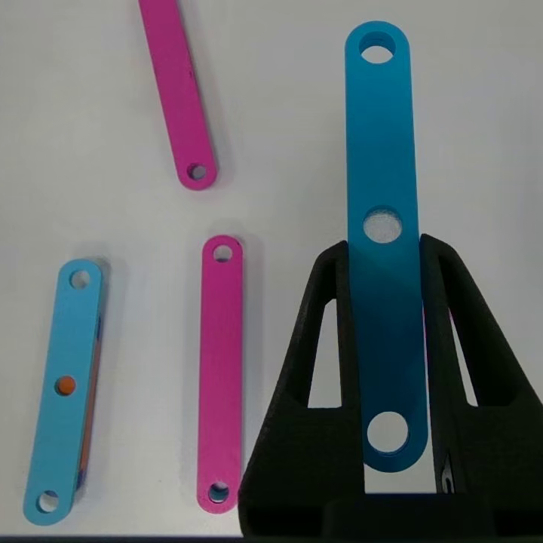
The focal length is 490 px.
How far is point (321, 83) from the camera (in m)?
0.282
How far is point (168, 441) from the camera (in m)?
0.239
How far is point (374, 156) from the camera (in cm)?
13.8
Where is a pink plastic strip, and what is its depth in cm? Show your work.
Pixel: (176, 81)
Edge pixels: (160, 97), (197, 88)
Size in the image = √((197 − 160)² + (97 − 88)²) = 38 px
True size ≈ 2.0 cm
Depth = focal length × true size ÷ size in the image = 490 × 2.0 ÷ 38 = 25.8 cm
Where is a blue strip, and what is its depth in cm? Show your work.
Pixel: (381, 149)
Edge pixels: (349, 248), (418, 245)
Size in the image = √((418 − 349)² + (248 − 245)²) = 69 px
True size ≈ 1.9 cm
Depth = focal length × true size ÷ size in the image = 490 × 1.9 ÷ 69 = 13.5 cm
